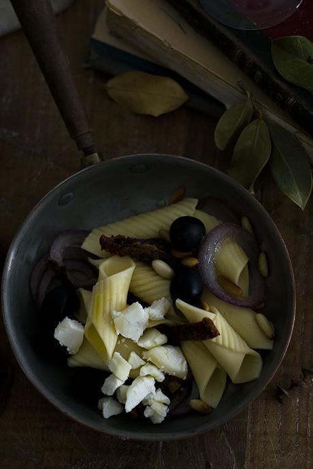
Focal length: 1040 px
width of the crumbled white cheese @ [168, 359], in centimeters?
Around 1.7 cm, I'd say.
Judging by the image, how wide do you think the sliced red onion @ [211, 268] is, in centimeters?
It measures about 4.1 cm.
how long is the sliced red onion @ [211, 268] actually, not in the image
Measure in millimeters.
Roughly 58 mm.
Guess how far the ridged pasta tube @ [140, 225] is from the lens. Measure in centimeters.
The depth is 71.2 cm.
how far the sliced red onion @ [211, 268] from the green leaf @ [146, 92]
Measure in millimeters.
The distance is about 147 mm.
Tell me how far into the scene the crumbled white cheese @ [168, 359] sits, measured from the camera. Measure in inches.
About 25.8 in.
